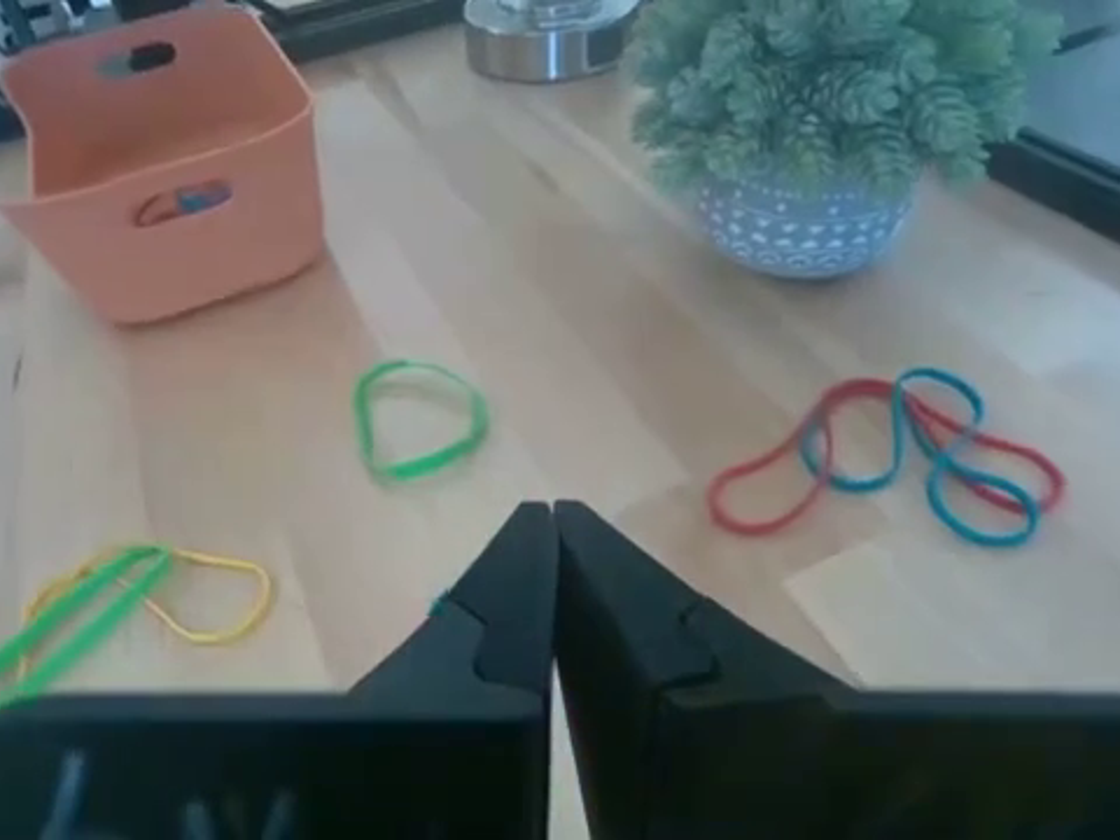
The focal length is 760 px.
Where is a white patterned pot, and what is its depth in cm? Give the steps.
Pixel: (808, 234)
Edges: (703, 224), (894, 238)
Size in the image = √((894 - 703)² + (238 - 224)²) = 192 px
Actual size ≈ 7.8 cm
Depth = focal length · actual size / size in the image = 760 · 7.8 / 192 = 30.9 cm
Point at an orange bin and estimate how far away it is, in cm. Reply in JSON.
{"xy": [171, 218], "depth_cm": 32.6}
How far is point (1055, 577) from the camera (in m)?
0.233
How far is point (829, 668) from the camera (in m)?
0.220
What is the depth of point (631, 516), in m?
0.265
